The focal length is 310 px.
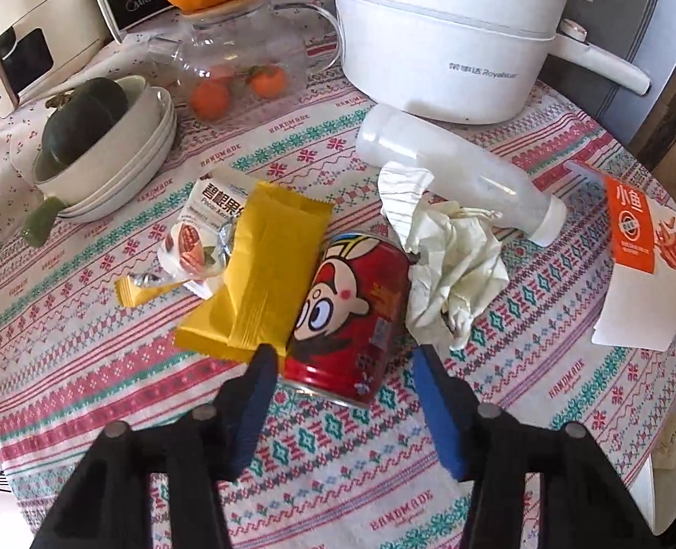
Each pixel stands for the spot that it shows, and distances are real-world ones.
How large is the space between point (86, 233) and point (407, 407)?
32.2 centimetres

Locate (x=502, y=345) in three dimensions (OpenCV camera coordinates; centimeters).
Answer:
(10.8, 4.7, 18.1)

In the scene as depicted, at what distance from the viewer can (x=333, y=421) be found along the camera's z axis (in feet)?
0.548

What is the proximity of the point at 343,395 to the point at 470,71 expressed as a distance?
247mm

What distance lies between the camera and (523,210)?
184mm

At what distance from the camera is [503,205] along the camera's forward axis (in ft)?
0.616

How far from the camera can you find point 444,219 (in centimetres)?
16.9

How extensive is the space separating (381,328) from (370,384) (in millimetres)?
28

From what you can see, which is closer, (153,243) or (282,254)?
(282,254)

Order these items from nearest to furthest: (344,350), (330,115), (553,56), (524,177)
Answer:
(344,350), (524,177), (330,115), (553,56)

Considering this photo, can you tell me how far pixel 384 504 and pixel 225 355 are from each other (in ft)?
0.413

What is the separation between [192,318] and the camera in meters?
0.157

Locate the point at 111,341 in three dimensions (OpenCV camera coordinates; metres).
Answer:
(-0.172, 0.050, 0.187)

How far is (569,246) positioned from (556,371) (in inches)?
4.24

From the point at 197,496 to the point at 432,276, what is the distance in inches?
5.66

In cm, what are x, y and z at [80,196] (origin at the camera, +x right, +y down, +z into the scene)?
(-22.1, -6.6, 19.4)

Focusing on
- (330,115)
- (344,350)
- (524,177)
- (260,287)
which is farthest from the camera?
(330,115)

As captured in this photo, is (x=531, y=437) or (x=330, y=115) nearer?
(x=531, y=437)

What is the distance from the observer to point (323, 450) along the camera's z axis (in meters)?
0.159

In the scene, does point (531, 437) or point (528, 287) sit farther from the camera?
point (528, 287)

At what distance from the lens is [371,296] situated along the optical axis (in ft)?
0.491

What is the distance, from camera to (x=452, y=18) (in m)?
0.154

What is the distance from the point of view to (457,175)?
0.195 m
